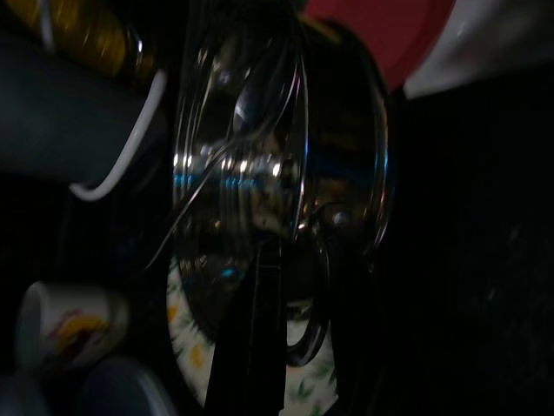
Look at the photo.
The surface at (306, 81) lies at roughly 3.7 inches from the camera.
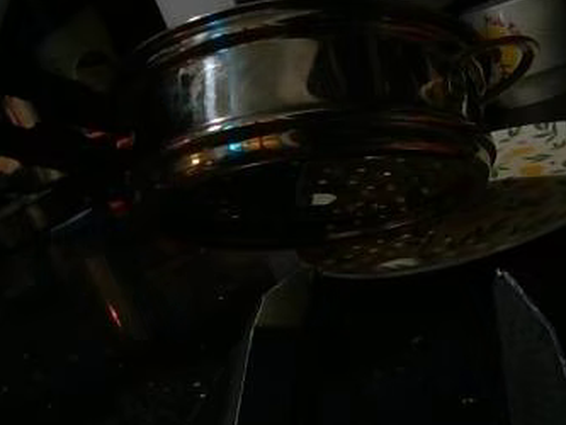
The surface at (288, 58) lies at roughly 9.4 inches from the camera.
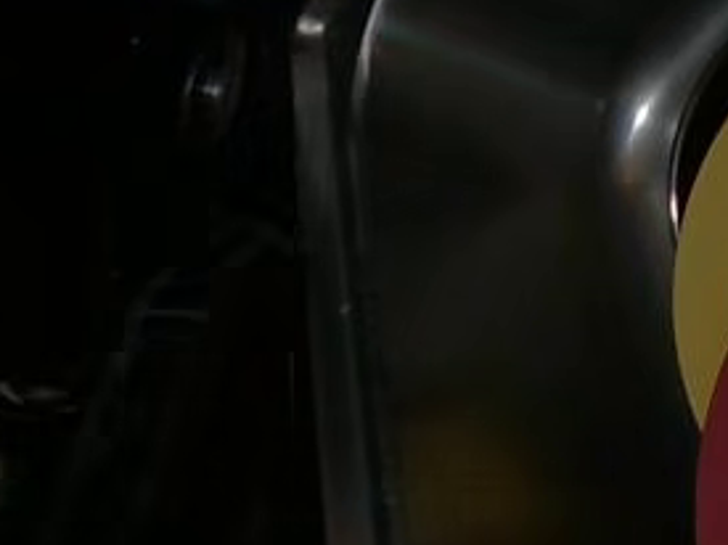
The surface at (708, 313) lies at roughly 17.1 inches from the camera.
